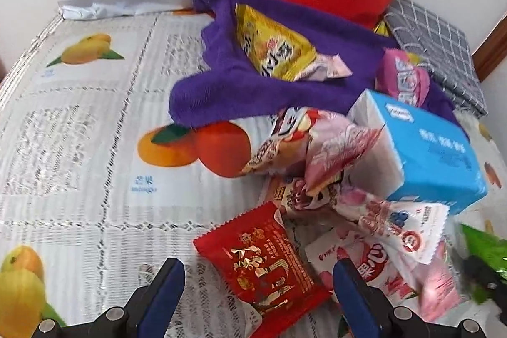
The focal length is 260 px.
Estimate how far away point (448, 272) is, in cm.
16.0
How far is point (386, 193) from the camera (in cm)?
16.3
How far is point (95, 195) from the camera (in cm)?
14.2
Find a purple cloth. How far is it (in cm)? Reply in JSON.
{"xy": [232, 90], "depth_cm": 17.7}
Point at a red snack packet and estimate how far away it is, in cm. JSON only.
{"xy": [251, 249], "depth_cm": 13.7}
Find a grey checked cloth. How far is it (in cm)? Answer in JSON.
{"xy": [422, 33], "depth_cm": 36.6}
